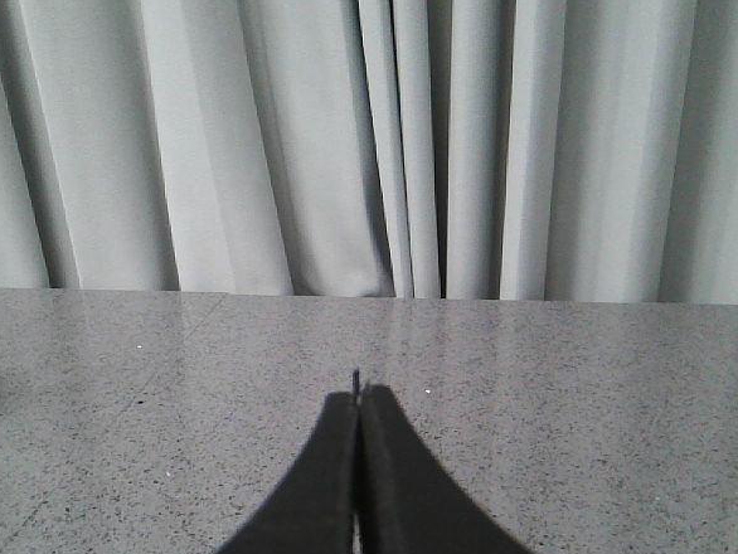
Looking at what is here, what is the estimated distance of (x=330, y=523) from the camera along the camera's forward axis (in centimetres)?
7.2

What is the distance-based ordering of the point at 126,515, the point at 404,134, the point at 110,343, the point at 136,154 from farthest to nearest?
the point at 136,154 > the point at 404,134 > the point at 110,343 > the point at 126,515

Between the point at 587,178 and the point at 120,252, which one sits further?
the point at 120,252

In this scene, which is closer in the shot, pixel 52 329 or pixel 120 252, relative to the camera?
pixel 52 329

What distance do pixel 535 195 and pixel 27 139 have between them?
0.561 meters

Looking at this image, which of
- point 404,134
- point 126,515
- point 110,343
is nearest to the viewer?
point 126,515

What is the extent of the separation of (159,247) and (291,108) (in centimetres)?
21.8

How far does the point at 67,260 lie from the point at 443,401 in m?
0.492

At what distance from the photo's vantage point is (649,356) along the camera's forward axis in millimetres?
528

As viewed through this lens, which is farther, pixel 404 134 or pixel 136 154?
pixel 136 154

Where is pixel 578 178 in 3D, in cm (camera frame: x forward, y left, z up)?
(64.3, -21.7, 10.2)

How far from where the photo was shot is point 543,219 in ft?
2.108

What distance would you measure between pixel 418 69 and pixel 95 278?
1.388 ft

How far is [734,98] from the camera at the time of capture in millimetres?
594

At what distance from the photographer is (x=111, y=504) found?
36.2cm

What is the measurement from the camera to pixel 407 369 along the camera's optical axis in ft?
1.679

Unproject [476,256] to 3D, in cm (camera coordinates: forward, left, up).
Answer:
(67.1, -11.7, 2.3)

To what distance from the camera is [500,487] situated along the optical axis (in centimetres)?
37.3

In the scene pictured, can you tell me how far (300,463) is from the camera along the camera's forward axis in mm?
87

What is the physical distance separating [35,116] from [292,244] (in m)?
0.316

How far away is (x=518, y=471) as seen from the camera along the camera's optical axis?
387 millimetres

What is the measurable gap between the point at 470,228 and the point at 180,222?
31.4 centimetres

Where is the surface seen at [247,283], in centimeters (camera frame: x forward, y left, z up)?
(67.6, 13.4, -0.8)
